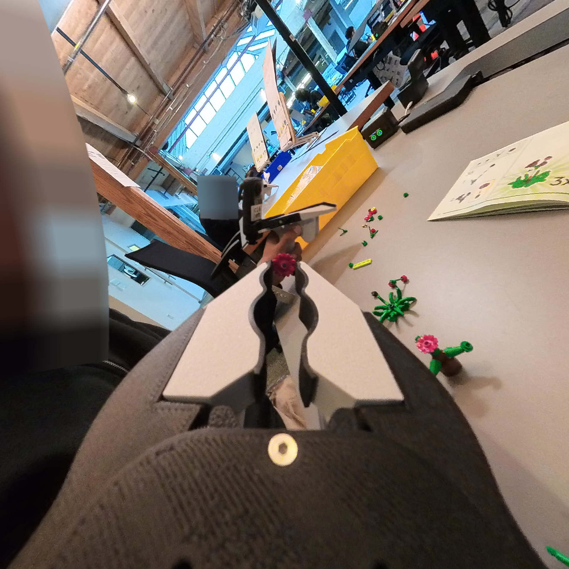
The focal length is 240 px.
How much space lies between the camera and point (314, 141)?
53.12 inches

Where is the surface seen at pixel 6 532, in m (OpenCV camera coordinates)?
(-0.184, 0.164, 0.158)

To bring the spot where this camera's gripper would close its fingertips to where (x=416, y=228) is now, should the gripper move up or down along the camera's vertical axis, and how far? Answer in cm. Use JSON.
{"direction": "up", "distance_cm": 6.2}

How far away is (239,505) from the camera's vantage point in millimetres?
42

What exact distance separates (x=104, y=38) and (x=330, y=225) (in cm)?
490.4

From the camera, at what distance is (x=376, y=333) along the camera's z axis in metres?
0.08

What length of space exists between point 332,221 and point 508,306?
42.7 cm

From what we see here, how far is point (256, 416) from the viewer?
11.67 inches

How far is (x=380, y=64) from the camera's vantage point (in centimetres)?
276.7

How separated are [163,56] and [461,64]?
6007mm

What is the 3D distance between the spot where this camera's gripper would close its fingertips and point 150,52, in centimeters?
609.6

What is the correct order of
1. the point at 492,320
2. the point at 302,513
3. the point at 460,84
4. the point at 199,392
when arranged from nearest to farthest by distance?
1. the point at 302,513
2. the point at 199,392
3. the point at 492,320
4. the point at 460,84

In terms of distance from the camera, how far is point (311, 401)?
3.03 inches

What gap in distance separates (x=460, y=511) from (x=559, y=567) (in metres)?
0.14

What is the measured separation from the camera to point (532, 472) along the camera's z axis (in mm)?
128

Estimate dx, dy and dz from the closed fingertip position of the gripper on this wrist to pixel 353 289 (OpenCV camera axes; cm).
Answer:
(10.0, 2.2, 19.2)

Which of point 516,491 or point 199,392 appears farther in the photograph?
point 516,491

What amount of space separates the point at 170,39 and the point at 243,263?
5.36 m

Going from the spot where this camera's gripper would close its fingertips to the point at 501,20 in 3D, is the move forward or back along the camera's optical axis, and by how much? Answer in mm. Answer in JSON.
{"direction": "forward", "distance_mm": 1194}

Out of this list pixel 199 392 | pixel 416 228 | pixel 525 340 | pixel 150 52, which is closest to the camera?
pixel 199 392

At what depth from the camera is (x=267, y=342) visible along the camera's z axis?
17.79 inches

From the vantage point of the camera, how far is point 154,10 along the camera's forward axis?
11.858 feet

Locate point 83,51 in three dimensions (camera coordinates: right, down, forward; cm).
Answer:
(-263.2, -305.6, 313.0)

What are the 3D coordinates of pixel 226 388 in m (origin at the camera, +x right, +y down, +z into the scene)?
(-0.016, 0.028, 0.066)

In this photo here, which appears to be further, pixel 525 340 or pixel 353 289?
pixel 353 289

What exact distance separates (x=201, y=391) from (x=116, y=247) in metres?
5.97

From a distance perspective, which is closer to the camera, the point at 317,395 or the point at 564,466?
the point at 317,395
